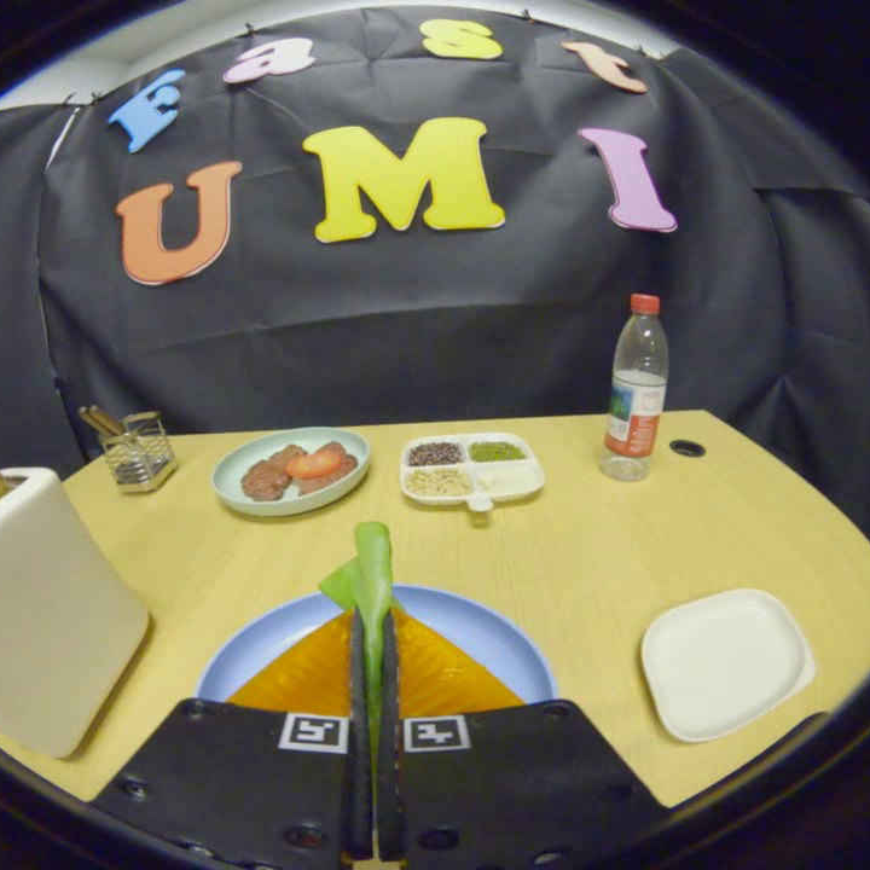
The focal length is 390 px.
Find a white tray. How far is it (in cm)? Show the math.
Position in the image: (510, 479)
Opposite edges: (399, 472), (543, 472)
Apparent span = 543 − 399 = 144 px
True span ≈ 16.6 cm
Depth = focal length × true span / apparent span = 390 × 16.6 / 144 = 45.0 cm
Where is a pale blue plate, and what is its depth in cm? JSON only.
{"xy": [489, 638], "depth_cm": 20.5}
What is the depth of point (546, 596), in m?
0.251
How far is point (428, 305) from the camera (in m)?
0.653
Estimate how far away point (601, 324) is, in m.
0.629
